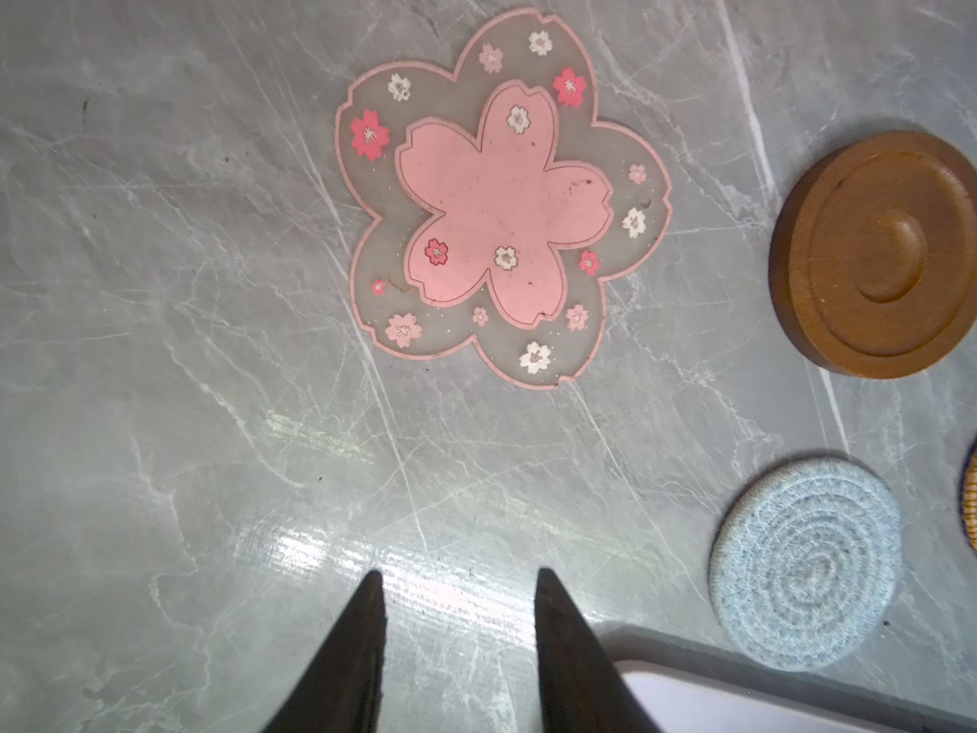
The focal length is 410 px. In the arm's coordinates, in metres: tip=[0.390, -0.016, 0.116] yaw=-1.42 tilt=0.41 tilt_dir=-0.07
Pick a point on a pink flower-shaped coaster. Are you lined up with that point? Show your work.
Pink flower-shaped coaster: pixel (513, 194)
Where the gripper would land: (436, 457)
Gap right in the picture ≈ 0.036 m
Gap up in the picture ≈ 0.115 m
Picture right, in the arm's axes = (cos(yaw), sin(yaw)) = (cos(-1.42), sin(-1.42)) = (0.150, -0.989)
Picture up, in the arm's axes = (-sin(yaw), cos(yaw)) = (0.989, 0.150)
Move = gap right * picture right + gap up * picture up = 0.036 * (0.150, -0.989) + 0.115 * (0.989, 0.150) = (0.119, -0.018) m
New position = tip + move = (0.390, -0.016) + (0.119, -0.018) = (0.509, -0.034) m
Length of the move = sqrt(0.119^2 + (-0.018)^2) = 0.120 m
Lined up (within 0.02 m)? 0.120 >= 0.02, so no
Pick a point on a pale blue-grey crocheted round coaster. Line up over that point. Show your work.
Pale blue-grey crocheted round coaster: pixel (806, 556)
Where the gripper would land: (436, 457)
Gap right in the picture ≈ 0.191 m
Gap up in the picture ≈ -0.053 m
Picture right, in the arm's axes = (cos(yaw), sin(yaw)) = (cos(-1.42), sin(-1.42)) = (0.150, -0.989)
Picture up, in the arm's axes = (-sin(yaw), cos(yaw)) = (0.989, 0.150)
Move = gap right * picture right + gap up * picture up = 0.191 * (0.150, -0.989) + (-0.053) * (0.989, 0.150) = (-0.024, -0.197) m
New position = tip + move = (0.390, -0.016) + (-0.024, -0.197) = (0.366, -0.213) m
Length of the move = sqrt((-0.024)^2 + (-0.197)^2) = 0.198 m
Already lined up (within 0.02 m)? 0.198 >= 0.02, so no
